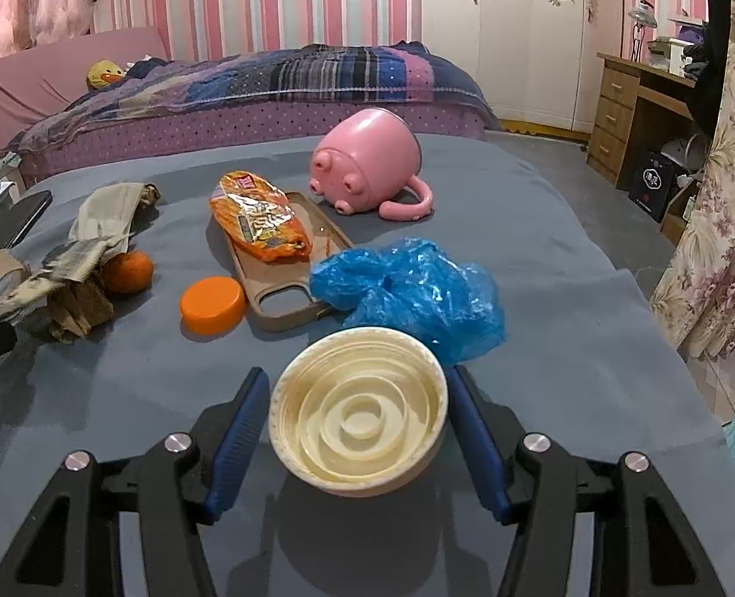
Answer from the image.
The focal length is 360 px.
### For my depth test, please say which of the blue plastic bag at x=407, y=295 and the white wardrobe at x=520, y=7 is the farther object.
Of the blue plastic bag at x=407, y=295 and the white wardrobe at x=520, y=7, the more remote from the camera is the white wardrobe.

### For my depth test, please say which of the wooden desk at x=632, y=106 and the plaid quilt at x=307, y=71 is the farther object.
Of the wooden desk at x=632, y=106 and the plaid quilt at x=307, y=71, the more remote from the camera is the wooden desk.

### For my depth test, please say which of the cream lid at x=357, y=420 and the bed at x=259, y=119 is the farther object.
Of the cream lid at x=357, y=420 and the bed at x=259, y=119, the more remote from the camera is the bed.

